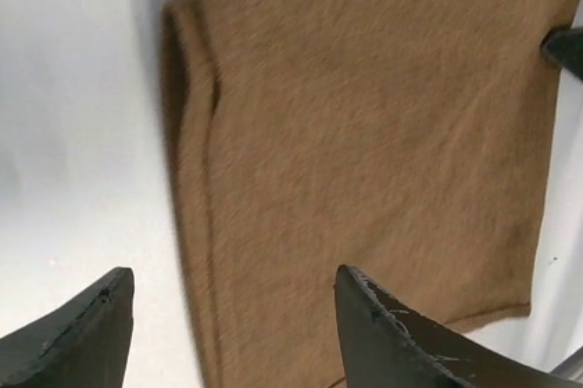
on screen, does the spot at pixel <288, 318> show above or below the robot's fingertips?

below

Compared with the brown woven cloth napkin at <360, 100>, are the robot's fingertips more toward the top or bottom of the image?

bottom

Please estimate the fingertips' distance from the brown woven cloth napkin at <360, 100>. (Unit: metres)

0.114m

